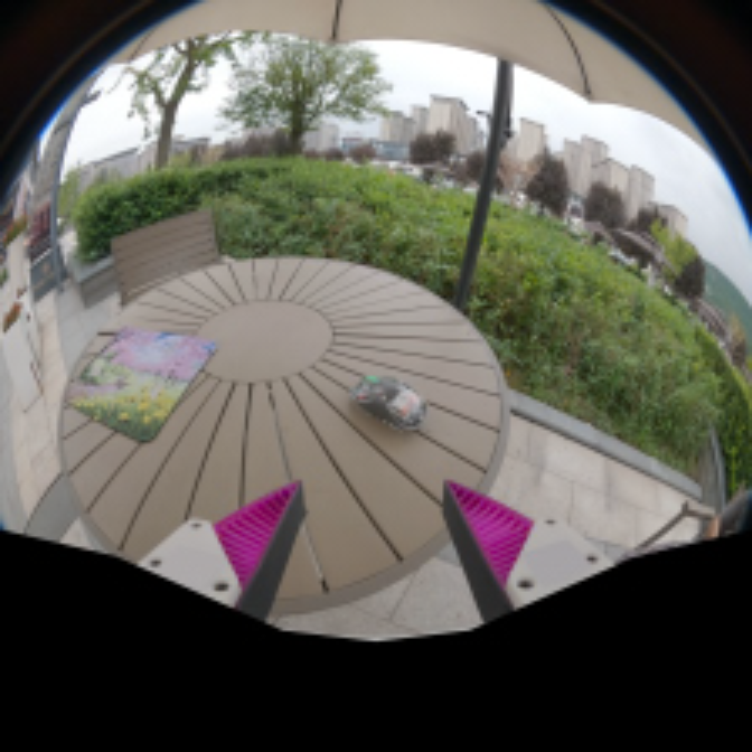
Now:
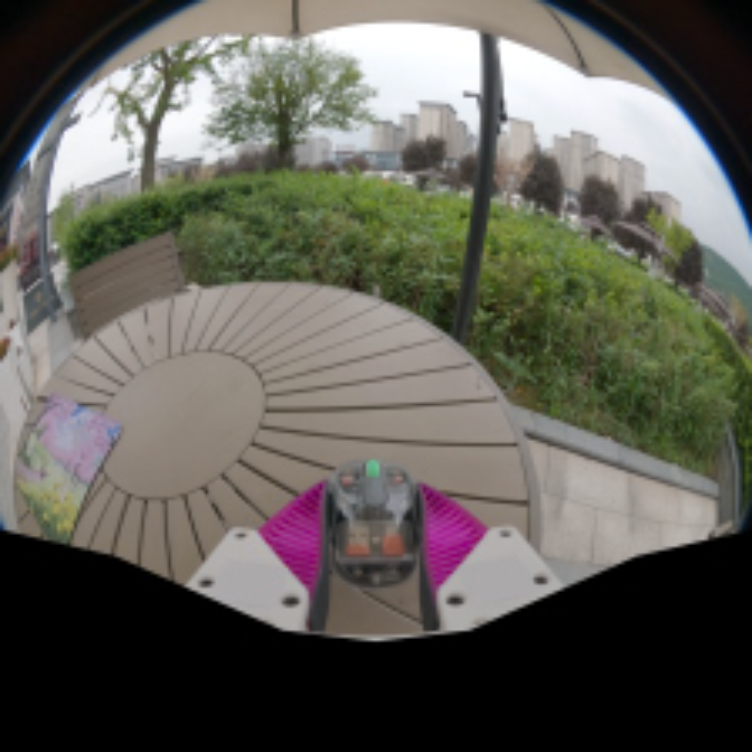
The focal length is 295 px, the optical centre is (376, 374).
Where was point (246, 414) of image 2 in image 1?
[321, 336]
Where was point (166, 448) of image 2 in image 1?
[263, 354]
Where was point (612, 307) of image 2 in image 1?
[599, 306]
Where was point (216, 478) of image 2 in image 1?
[308, 368]
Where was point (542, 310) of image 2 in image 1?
[532, 303]
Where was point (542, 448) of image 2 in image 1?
[524, 424]
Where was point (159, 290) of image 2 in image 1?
[196, 259]
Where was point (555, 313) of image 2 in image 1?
[543, 307]
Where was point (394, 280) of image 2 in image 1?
[400, 267]
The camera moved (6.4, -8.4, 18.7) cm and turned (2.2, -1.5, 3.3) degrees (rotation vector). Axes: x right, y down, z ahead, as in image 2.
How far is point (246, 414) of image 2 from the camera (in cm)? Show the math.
Match in image 1: (321, 336)
Lens distortion: too large to triangulate
Depth by eye ≈ 30.3 cm
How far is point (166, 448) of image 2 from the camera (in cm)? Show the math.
Match in image 1: (263, 354)
Lens distortion: too large to triangulate
Depth by eye ≈ 24.9 cm
